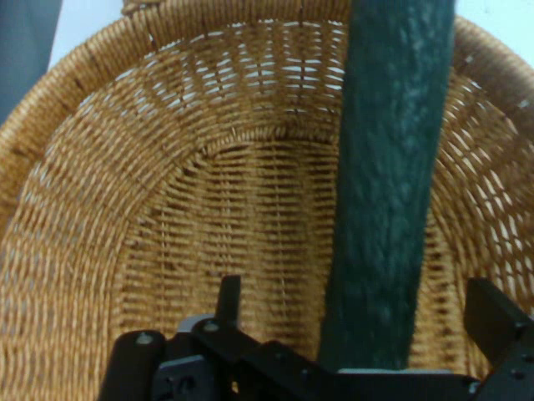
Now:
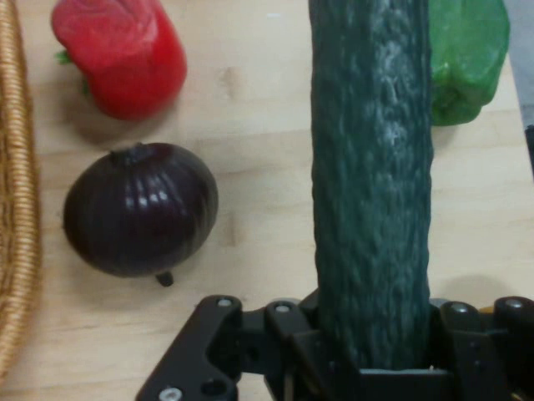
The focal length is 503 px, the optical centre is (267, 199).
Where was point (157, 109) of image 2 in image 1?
out of view
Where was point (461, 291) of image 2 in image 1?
out of view
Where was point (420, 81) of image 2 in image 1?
moved
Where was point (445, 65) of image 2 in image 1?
out of view
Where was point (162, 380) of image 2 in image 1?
on the gripper
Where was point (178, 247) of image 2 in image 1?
out of view
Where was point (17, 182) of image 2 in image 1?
out of view
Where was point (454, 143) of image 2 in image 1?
out of view
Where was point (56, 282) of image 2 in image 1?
out of view
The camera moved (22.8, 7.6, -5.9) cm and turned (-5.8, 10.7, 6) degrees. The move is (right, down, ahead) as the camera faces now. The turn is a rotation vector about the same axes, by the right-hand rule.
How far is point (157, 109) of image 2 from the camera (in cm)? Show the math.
Same point in image 1: out of view, so can't triangulate
Estimated depth ≈ 31.0 cm
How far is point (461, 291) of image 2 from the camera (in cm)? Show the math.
Same point in image 1: out of view, so can't triangulate
Estimated depth ≈ 31.8 cm
